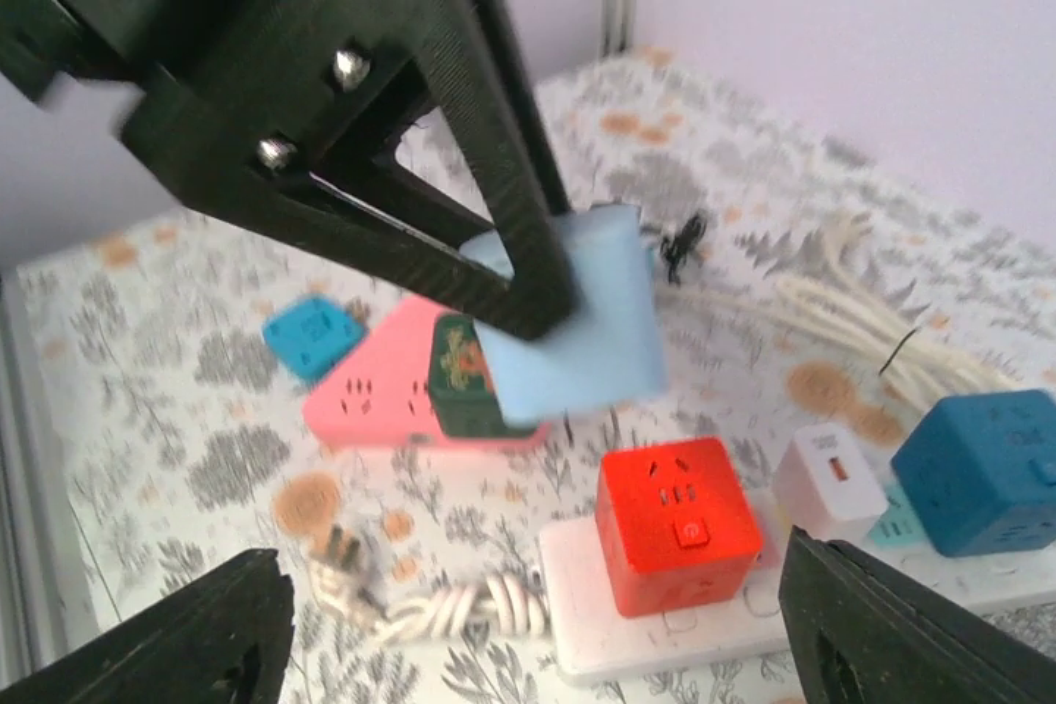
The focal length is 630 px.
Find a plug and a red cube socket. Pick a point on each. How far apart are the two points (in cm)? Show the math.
Plug: pixel (1006, 477), depth ≈ 28.0 cm
Red cube socket: pixel (678, 527), depth ≈ 26.9 cm
Offset in the image plane ≈ 15.2 cm
Depth offset = 28.0 − 26.9 = 1.1 cm
Total distance = √(offset in the image plane² + depth offset²) = √(15.2² + 1.1²) = 15.2 cm
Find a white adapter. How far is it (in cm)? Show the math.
Location: (825, 484)
Edge pixels: (783, 511), (868, 464)
Size in the image = √((868 − 783)² + (511 − 464)²) = 97 px
Real size ≈ 4.9 cm
Distance from the camera = focal length × real size / size in the image = 630 × 4.9 / 97 = 31.8 cm
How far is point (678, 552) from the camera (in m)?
0.26
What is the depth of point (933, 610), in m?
0.07
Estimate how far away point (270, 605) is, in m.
0.09
